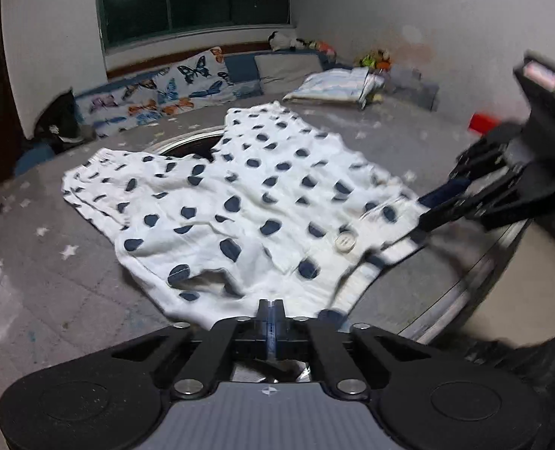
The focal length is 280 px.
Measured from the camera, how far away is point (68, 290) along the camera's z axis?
20.9cm

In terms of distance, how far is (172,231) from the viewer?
0.763ft

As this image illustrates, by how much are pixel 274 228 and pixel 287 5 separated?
10.911ft

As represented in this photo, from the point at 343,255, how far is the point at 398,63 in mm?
2204

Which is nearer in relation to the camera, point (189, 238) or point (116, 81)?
point (189, 238)

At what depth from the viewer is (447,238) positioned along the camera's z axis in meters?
0.252

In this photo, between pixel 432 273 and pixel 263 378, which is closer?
pixel 263 378

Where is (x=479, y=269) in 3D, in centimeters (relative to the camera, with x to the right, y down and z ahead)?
(19.6, 4.0, 21.7)

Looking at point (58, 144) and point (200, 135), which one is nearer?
point (200, 135)

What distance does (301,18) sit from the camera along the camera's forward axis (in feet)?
7.964

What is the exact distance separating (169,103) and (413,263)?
6.252ft

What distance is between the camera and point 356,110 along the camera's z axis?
0.598m

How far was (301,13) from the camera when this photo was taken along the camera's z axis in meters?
2.382

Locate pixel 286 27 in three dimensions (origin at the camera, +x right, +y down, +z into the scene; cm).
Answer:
(11.0, -217.2, 251.9)

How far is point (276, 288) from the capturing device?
7.76 inches

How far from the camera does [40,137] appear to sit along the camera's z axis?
1.108m

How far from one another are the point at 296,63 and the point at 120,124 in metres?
1.427
